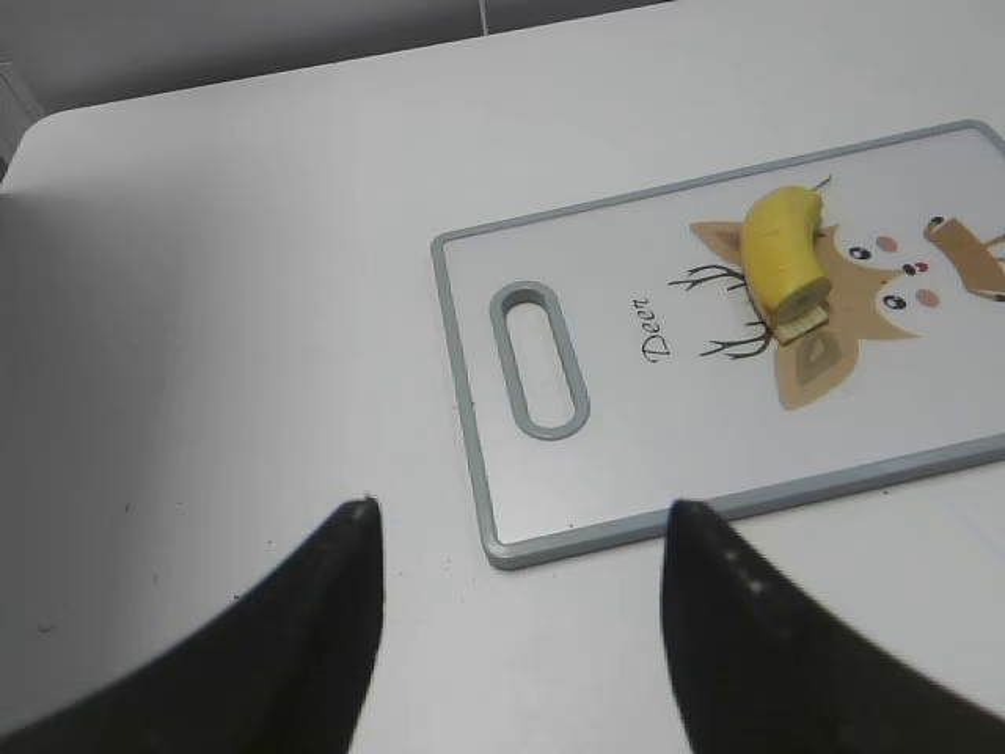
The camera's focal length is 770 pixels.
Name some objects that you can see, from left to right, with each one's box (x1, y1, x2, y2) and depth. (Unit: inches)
1. white cutting board: [433, 123, 1005, 567], 15.2 in
2. yellow toy banana: [741, 185, 831, 344], 15.5 in

